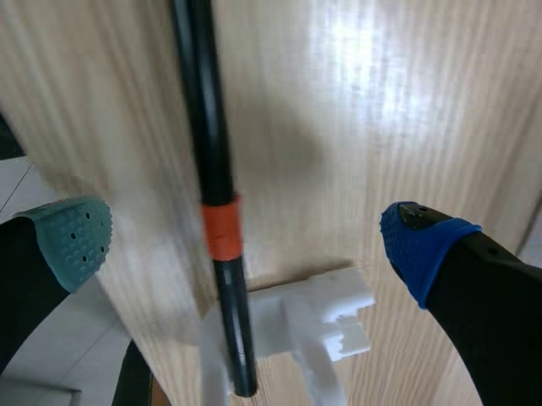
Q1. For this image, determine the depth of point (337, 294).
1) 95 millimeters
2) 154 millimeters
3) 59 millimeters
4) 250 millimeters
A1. 2) 154 millimeters

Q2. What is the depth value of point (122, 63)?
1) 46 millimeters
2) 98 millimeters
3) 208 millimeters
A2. 2) 98 millimeters

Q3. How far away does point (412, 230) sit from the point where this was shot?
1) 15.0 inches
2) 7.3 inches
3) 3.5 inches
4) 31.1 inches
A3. 3) 3.5 inches

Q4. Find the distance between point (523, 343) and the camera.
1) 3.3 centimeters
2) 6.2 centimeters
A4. 2) 6.2 centimeters

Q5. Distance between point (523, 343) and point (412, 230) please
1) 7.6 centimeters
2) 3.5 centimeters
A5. 2) 3.5 centimeters

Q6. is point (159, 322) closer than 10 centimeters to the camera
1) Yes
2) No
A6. 2) No

